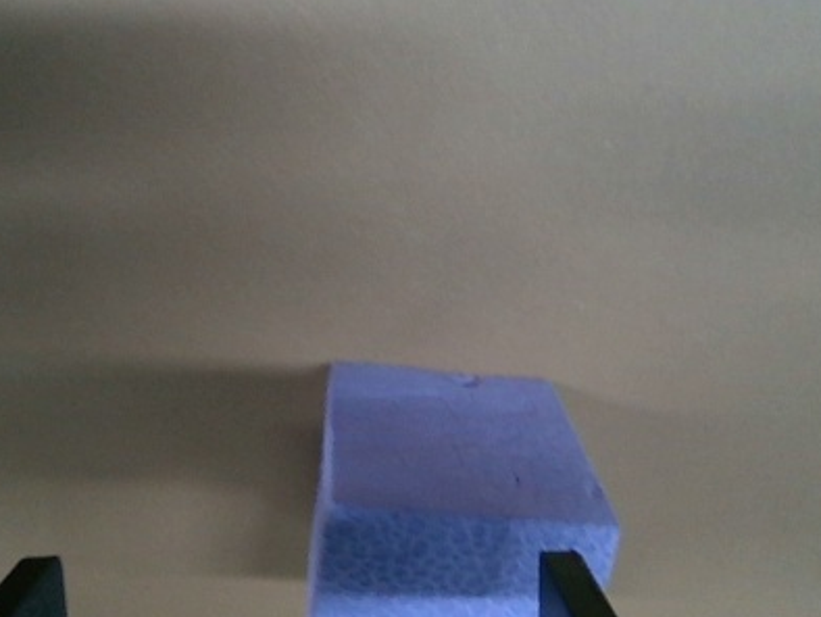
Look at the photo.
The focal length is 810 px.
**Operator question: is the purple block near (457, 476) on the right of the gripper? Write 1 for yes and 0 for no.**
1

